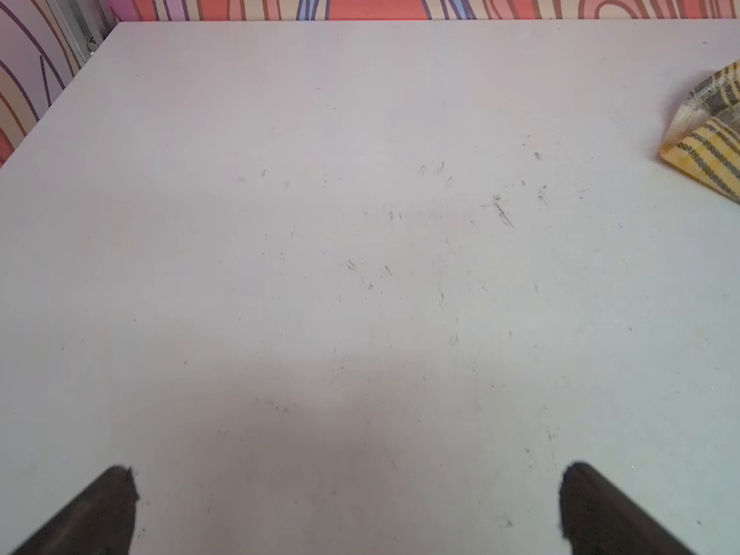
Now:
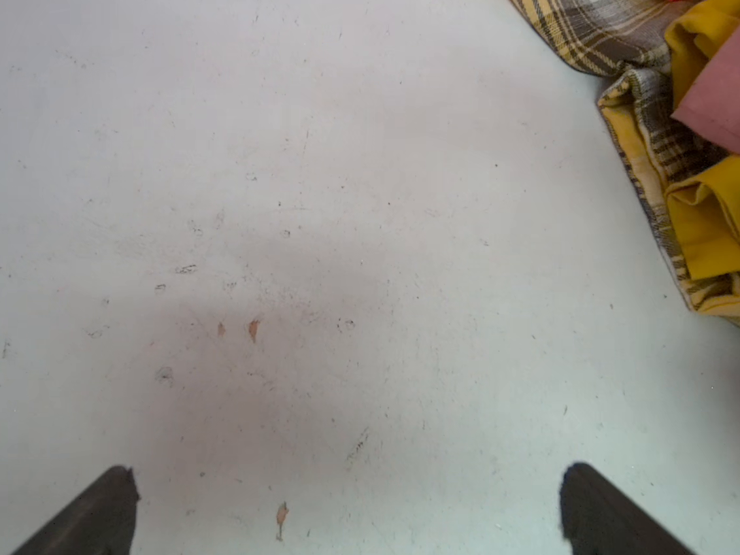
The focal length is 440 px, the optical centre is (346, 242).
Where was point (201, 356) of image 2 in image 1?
out of view
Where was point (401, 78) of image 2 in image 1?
[627, 322]
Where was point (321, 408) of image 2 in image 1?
out of view
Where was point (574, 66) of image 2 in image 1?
out of view
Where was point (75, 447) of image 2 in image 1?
out of view
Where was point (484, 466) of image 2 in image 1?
out of view
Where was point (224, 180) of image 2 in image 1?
[473, 535]
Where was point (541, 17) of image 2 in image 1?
out of view
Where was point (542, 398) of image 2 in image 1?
out of view
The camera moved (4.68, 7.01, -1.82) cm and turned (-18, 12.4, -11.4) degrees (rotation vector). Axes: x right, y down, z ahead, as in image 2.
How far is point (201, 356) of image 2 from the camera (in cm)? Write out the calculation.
Match in image 1: out of view, so can't triangulate
Estimated depth ≈ 16.6 cm
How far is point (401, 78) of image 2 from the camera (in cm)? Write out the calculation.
Match in image 1: (627, 322)
Lens distortion: small, but non-square pixels can throw off triangulation
Estimated depth ≈ 23.6 cm
